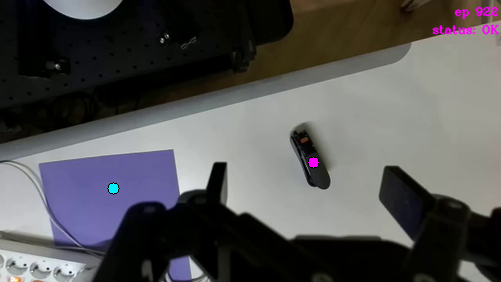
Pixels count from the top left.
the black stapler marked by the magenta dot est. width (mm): 42
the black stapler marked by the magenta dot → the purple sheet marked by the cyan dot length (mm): 412
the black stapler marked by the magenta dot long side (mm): 143
